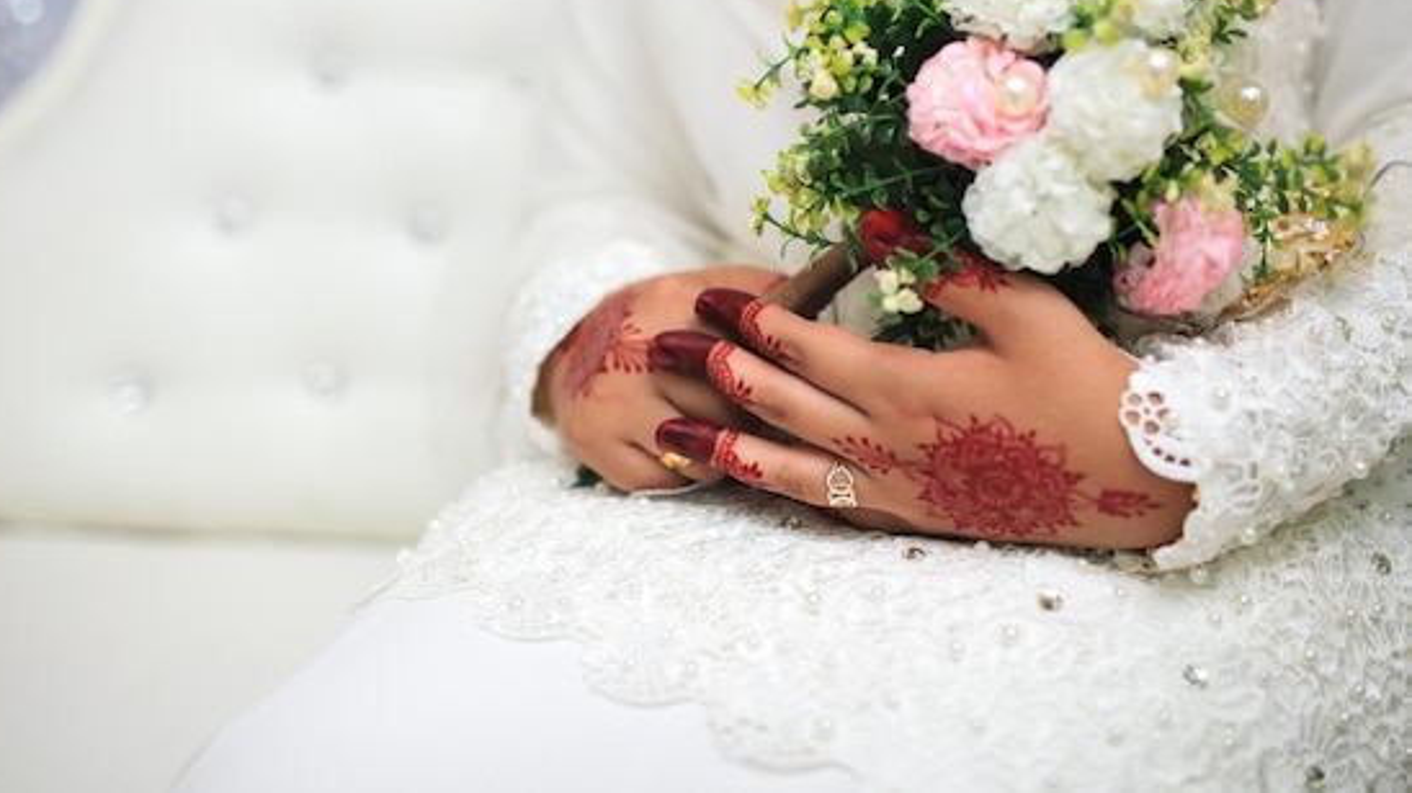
Input: Find the distance between the bridal bouquet and the camera.
(A) 19.4 centimetres
(B) 62.0 centimetres
(C) 34.7 centimetres
Output: B
Input: Could you estimate how far pixel (1142, 614) is from the camera?
(A) 214.9 centimetres
(B) 395.3 centimetres
(C) 116.8 centimetres
(D) 63.5 centimetres
Output: D
Input: How far back from the lens is pixel (1186, 387)?
(A) 63.5 centimetres
(B) 29.9 centimetres
Output: A
Input: Could you estimate how far pixel (1230, 580) is from the camera?
(A) 65.8 centimetres
(B) 299.4 centimetres
(C) 140.4 centimetres
Output: A
Input: Give me the depth of pixel (1093, 366).
(A) 63.7 centimetres
(B) 125.5 centimetres
Output: A
